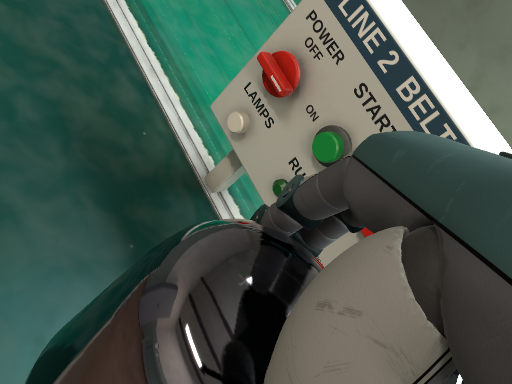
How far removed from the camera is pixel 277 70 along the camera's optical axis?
0.413m

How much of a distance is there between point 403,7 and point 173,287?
0.402 m

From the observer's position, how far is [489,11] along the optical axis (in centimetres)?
258.3

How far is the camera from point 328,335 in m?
0.085

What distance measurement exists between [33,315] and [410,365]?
0.369 metres

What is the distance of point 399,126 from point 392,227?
0.982 ft

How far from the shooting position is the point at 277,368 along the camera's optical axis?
9.4 cm

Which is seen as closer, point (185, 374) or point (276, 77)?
point (185, 374)

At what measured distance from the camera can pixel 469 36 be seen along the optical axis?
2665 millimetres

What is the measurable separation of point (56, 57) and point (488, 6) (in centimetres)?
269.8

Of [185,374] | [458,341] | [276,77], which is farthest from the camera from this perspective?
[276,77]

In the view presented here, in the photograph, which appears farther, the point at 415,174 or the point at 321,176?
the point at 321,176

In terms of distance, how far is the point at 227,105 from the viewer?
1.599ft

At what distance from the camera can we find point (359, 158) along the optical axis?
0.414 feet

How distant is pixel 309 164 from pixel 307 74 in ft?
0.269

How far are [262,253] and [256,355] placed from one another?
3.5cm

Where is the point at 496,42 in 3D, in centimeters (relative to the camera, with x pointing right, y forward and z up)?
(134.4, 258.2, 83.6)

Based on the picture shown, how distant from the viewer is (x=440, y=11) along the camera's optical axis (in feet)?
9.010

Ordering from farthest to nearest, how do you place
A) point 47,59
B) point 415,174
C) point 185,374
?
point 47,59
point 185,374
point 415,174

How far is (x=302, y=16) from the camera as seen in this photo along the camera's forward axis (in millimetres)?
415

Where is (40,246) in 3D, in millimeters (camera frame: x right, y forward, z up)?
(-192, 411, -48)

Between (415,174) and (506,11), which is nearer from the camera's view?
(415,174)

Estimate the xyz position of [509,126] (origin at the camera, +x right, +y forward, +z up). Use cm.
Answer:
(142.6, 259.8, 36.8)
